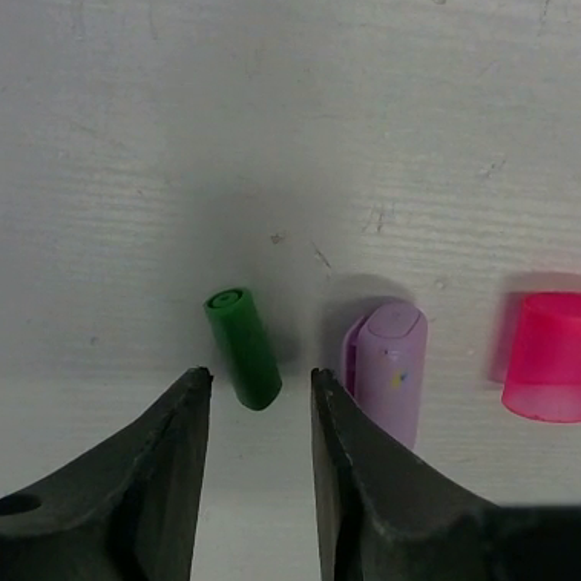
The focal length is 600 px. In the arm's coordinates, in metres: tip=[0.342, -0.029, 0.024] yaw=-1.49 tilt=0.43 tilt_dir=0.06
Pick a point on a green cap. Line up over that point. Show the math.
Green cap: at (232, 311)
Where the gripper would land: (268, 361)
Offset right in the image: about -0.009 m
Offset up in the image: about 0.015 m
Image right, in the arm's axes = (cos(yaw), sin(yaw)) = (cos(-1.49), sin(-1.49)) = (0.081, -0.997)
Image up, in the arm's axes = (-sin(yaw), cos(yaw)) = (0.997, 0.081)
Move = offset right * image right + offset up * image up = -0.009 * (0.081, -0.997) + 0.015 * (0.997, 0.081) = (0.014, 0.010) m
Target = tip + move = (0.342, -0.029) + (0.014, 0.010) = (0.356, -0.019) m
Length of the move = sqrt(0.014^2 + 0.010^2) = 0.017 m
Lined up already (within 0.02 m)? 0.017 < 0.02, so yes
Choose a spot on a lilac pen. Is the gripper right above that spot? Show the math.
Lilac pen: at (385, 350)
Where the gripper would land: (268, 361)
Offset right in the image: about 0.027 m
Offset up in the image: about 0.011 m
Image right, in the arm's axes = (cos(yaw), sin(yaw)) = (cos(-1.49), sin(-1.49)) = (0.081, -0.997)
Image up, in the arm's axes = (-sin(yaw), cos(yaw)) = (0.997, 0.081)
Move = offset right * image right + offset up * image up = 0.027 * (0.081, -0.997) + 0.011 * (0.997, 0.081) = (0.013, -0.026) m
Target = tip + move = (0.342, -0.029) + (0.013, -0.026) = (0.355, -0.055) m
Length of the move = sqrt(0.013^2 + (-0.026)^2) = 0.029 m
Lined up (within 0.02 m)? 0.029 >= 0.02, so no
